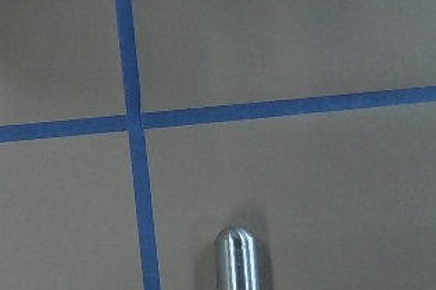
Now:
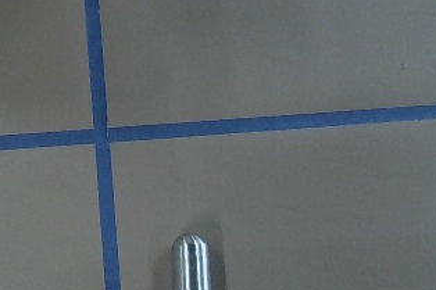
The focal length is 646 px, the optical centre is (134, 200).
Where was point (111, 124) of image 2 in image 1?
[145, 109]
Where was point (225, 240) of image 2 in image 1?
[272, 233]
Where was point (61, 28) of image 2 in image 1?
[88, 5]
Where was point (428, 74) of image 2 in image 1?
out of view
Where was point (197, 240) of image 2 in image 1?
[243, 234]
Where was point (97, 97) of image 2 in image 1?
[130, 80]
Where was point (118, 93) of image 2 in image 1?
[152, 75]
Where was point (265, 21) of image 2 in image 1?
out of view
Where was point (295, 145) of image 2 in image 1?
[344, 127]
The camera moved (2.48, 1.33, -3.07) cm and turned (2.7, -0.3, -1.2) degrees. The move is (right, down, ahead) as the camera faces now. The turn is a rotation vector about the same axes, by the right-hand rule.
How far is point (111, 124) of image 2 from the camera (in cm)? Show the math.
Match in image 1: (145, 109)
Lens distortion: small
Corrected for the turn = (145, 109) rotated by (-2.7, 0.3, 1.2) degrees = (150, 140)
Parallax in x = 150 − 111 = 39 px
Pixels from centre = 150 − 134 = 16 px
Depth = (focal length × move right − pixels from centre × move ahead) ÷ parallax = (646 × 2.48 − 16 × (-3.07)) ÷ 39 = (1602.08 − (-49.12)) ÷ 39 = 1651.2 ÷ 39 = 42.3 cm
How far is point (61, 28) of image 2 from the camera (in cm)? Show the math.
Match in image 1: (88, 5)
Lens distortion: small
Corrected for the turn = (88, 5) rotated by (-2.7, 0.3, 1.2) degrees = (96, 37)
Parallax in x = 96 − 61 = 35 px
Pixels from centre = 96 − 134 = -38 px
Depth = (focal length × move right − pixels from centre × move ahead) ÷ parallax = (646 × 2.48 − (-38) × (-3.07)) ÷ 35 = (1602.08 − 116.66) ÷ 35 = 1485.42 ÷ 35 = 42.4 cm
